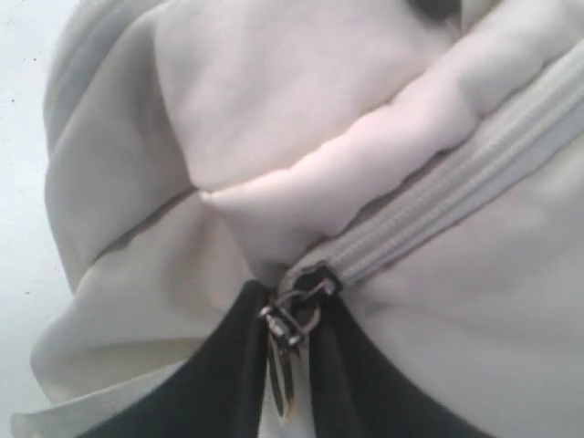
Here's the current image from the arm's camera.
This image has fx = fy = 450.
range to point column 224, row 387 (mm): 71
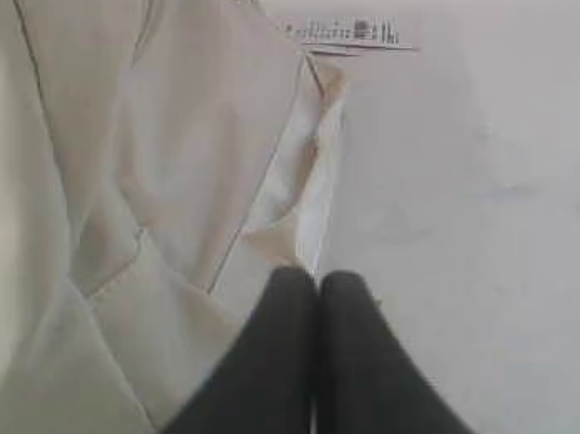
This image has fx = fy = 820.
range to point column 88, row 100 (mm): 251
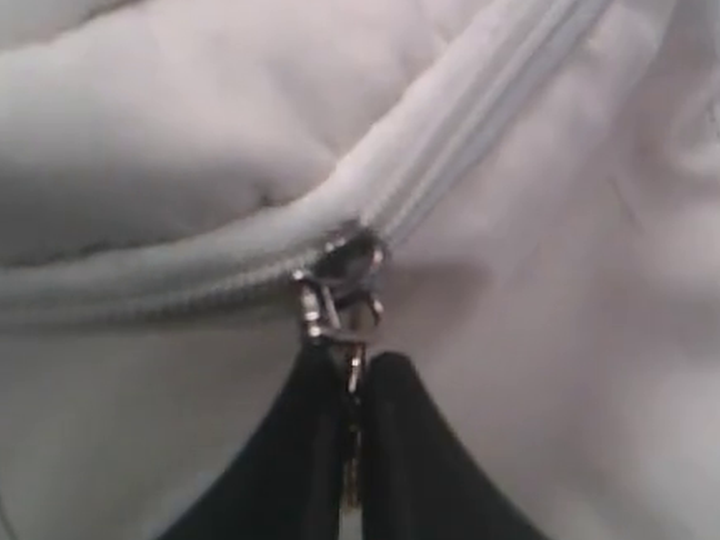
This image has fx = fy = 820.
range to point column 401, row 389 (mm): 105
